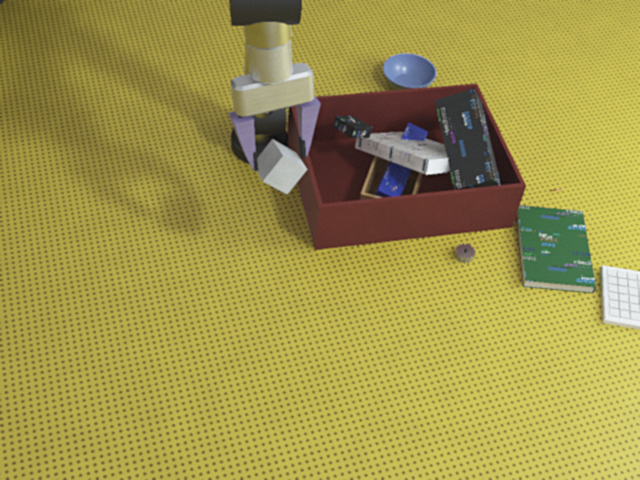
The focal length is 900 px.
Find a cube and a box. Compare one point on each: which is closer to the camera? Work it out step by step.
Cube: pixel (280, 166), depth ≈ 144.4 cm
Box: pixel (352, 127), depth ≈ 177.0 cm
Compare the depths: 144.4 < 177.0
Closer: cube
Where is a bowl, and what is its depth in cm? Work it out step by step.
Pixel: (409, 71)
Opposite edges: (384, 72), (435, 68)
Size in pixels = √((435 − 384)² + (72 − 68)²) = 51 px
True size ≈ 11.5 cm
Depth = focal length × true size / size in pixels = 900 × 11.5 / 51 = 202.9 cm
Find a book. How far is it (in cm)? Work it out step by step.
Pixel: (554, 249)
Opposite edges: (520, 253), (588, 246)
Size in pixels = √((588 − 520)² + (253 − 246)²) = 68 px
True size ≈ 13.8 cm
Depth = focal length × true size / size in pixels = 900 × 13.8 / 68 = 182.6 cm
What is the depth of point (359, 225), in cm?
169.1
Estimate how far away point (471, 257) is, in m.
1.720
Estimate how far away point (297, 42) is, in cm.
213.3
